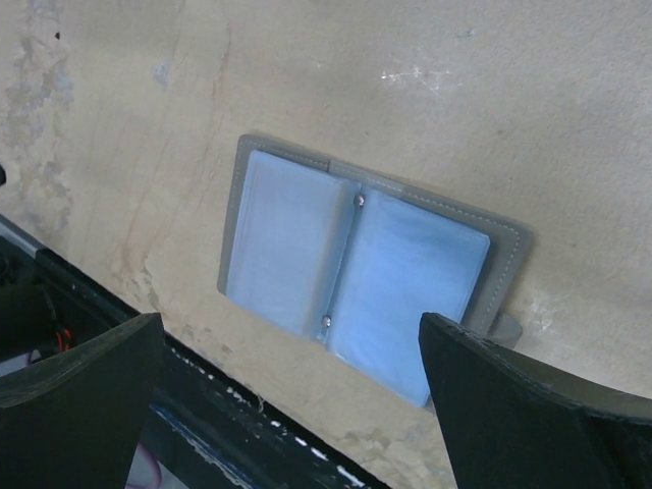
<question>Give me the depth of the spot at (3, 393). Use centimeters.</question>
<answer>7.3cm</answer>
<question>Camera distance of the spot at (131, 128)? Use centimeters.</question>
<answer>30.0cm</answer>
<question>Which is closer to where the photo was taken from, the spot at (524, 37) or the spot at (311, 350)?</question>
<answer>the spot at (524, 37)</answer>
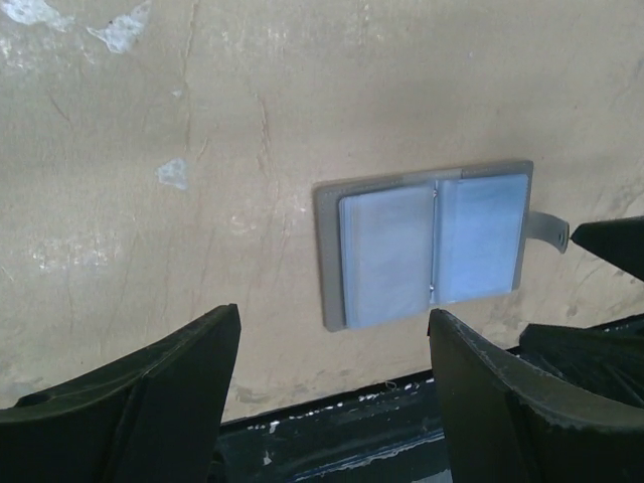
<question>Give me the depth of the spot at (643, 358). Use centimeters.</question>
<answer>15.3cm</answer>
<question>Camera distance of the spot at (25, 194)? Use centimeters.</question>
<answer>22.3cm</answer>
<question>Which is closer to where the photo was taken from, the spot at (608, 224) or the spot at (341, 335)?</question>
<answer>the spot at (608, 224)</answer>
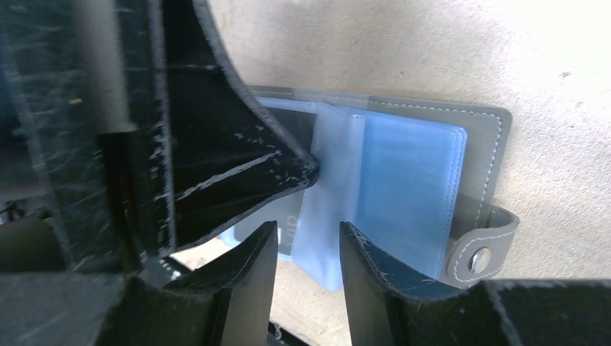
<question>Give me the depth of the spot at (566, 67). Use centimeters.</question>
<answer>11.7cm</answer>
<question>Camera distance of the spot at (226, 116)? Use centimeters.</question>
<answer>10.7cm</answer>
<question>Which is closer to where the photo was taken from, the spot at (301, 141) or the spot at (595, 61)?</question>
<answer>the spot at (595, 61)</answer>
